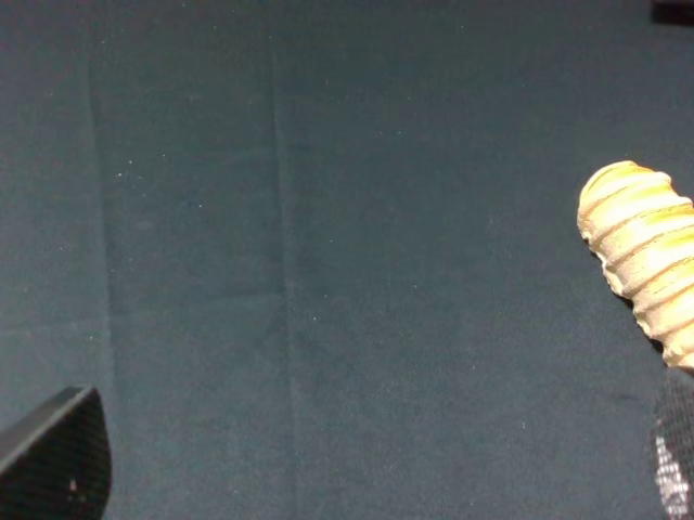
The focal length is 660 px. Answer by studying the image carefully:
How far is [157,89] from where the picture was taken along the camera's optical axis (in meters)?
0.488

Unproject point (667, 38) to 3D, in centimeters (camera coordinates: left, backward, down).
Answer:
(-24.5, -50.9, -16.7)

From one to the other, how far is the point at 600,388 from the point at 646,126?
0.203 m

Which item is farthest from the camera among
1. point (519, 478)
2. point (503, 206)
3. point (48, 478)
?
point (503, 206)

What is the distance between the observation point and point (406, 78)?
19.36 inches

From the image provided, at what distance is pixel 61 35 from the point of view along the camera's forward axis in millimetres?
518

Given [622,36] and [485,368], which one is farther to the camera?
[622,36]

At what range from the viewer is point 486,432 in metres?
0.353

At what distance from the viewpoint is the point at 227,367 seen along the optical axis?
1.226 ft

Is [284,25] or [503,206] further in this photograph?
[284,25]

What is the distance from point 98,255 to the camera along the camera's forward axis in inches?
16.28

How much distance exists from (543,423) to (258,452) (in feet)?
0.501

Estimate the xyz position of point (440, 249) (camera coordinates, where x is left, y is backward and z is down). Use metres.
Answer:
(-0.059, -0.413, -0.004)

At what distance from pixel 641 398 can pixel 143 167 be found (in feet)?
1.115

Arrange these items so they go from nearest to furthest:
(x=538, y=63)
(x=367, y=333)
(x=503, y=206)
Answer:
(x=367, y=333) < (x=503, y=206) < (x=538, y=63)

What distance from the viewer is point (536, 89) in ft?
1.588

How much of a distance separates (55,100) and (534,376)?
0.380 meters

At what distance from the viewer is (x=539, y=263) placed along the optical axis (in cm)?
40.7

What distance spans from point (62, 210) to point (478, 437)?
0.295 m

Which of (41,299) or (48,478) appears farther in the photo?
(41,299)

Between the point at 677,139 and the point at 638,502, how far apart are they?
25.1 centimetres

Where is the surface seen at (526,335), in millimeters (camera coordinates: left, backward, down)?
(-104, -382, 46)

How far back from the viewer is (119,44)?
1.681 ft
